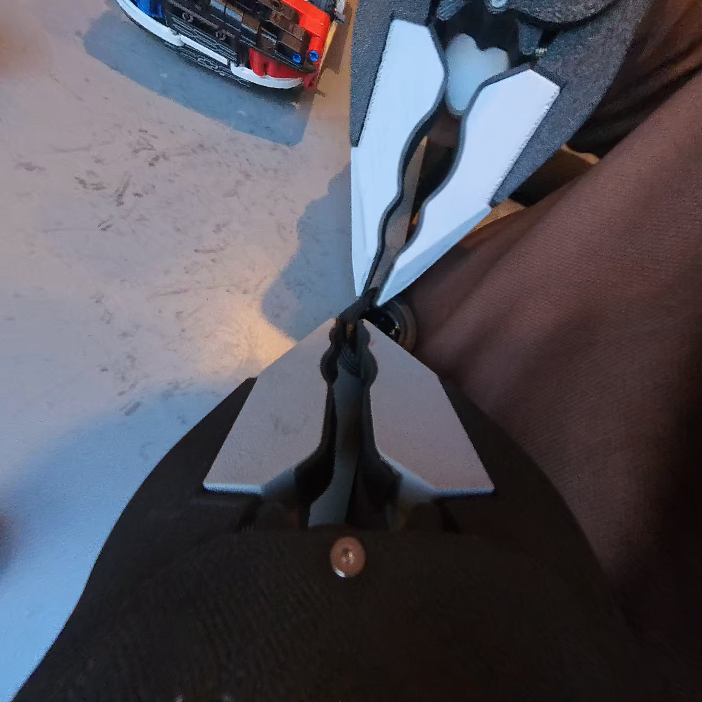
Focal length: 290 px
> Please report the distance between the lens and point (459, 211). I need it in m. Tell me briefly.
I'd estimate 0.122 m.
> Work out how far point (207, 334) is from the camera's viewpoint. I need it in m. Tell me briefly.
Somewhere near 0.140 m.
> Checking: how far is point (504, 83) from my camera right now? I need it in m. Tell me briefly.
That's 0.105 m.
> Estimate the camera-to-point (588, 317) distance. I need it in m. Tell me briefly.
0.117 m or so.
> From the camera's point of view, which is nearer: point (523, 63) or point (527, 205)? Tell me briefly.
Should be point (523, 63).
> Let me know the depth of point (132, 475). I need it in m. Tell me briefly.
It's 0.115 m away.
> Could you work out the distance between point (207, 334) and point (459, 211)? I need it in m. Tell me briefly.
Roughly 0.125 m in a straight line.
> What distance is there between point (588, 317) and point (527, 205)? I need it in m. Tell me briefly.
About 0.261 m.
